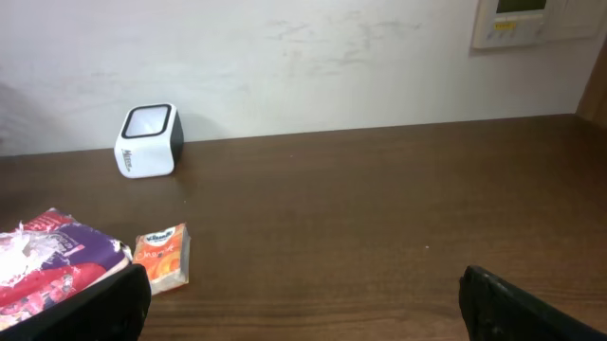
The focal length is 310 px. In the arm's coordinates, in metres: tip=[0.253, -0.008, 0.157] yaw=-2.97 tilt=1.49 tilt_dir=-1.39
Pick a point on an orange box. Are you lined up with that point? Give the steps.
Orange box: at (163, 246)
Spot straight below the gripper: below the image
Error right in the image ≈ -0.157 m
Error up in the image ≈ 0.176 m
Image right, in the arm's axes = (cos(yaw), sin(yaw)) = (cos(-2.97), sin(-2.97)) = (-0.985, -0.171)
Image up, in the arm's axes = (-sin(yaw), cos(yaw)) = (0.171, -0.985)
Move = error right · image right + error up · image up = -0.157 · (-0.985, -0.171) + 0.176 · (0.171, -0.985) = (0.185, -0.147) m
New position = tip + move = (0.253, -0.008) + (0.185, -0.147) = (0.438, -0.155) m
Distance to move = √(0.185² + (-0.147)²) = 0.236 m
Lined up (within 0.02 m)? 0.236 ≥ 0.02, so no
